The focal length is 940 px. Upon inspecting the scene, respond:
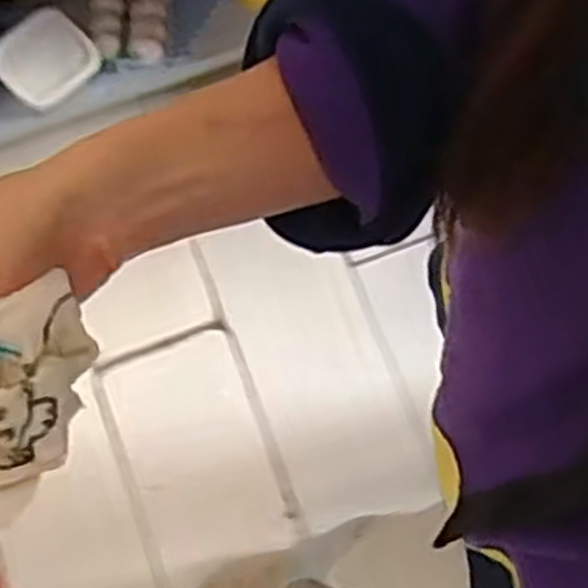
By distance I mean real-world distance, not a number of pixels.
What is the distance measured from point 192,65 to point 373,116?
1.07 m

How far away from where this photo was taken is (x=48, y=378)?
28.6 cm

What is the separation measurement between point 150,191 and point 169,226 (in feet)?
0.06

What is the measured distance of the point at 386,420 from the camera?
4.217 ft

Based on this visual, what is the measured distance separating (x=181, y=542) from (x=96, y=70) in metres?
0.66

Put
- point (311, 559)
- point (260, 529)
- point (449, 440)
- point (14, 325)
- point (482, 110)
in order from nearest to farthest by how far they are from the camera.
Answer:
point (14, 325)
point (482, 110)
point (449, 440)
point (311, 559)
point (260, 529)

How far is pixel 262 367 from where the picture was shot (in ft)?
4.06

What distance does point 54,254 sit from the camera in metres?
0.30

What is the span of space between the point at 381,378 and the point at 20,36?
0.68m

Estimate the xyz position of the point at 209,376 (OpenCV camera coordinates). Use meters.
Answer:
(-0.119, 0.117, 1.340)

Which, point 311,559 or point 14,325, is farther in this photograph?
point 311,559

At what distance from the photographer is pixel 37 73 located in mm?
1276

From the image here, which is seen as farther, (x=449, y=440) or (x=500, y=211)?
(x=449, y=440)

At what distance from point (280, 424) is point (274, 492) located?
10.7 cm

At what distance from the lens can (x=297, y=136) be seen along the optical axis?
1.130 ft

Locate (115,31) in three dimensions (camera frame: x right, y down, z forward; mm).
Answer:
(-258, -378, 1343)

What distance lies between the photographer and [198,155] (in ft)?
1.08

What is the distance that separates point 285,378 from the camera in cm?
124.7

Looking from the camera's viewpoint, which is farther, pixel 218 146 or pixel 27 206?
pixel 218 146

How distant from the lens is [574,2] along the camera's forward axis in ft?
0.87

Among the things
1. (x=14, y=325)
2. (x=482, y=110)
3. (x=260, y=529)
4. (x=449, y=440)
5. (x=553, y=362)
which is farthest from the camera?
(x=260, y=529)

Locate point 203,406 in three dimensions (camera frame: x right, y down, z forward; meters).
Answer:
(-0.128, 0.158, 1.339)

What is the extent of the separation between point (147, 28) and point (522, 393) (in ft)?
3.48
